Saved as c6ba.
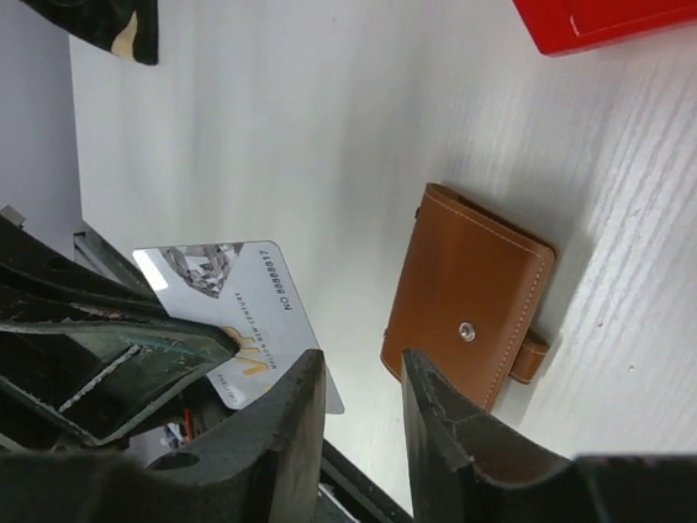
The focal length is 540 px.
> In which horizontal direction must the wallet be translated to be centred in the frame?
Left
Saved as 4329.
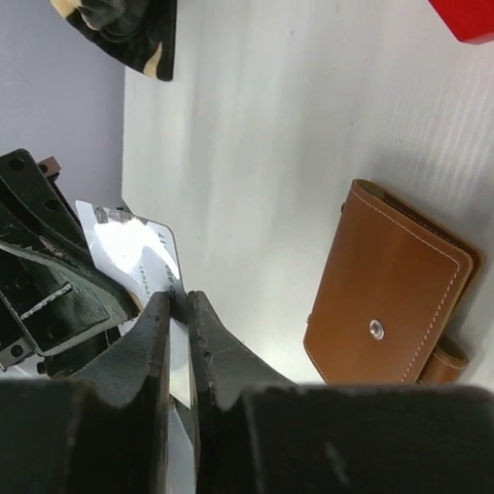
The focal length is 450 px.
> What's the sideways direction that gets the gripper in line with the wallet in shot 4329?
Right
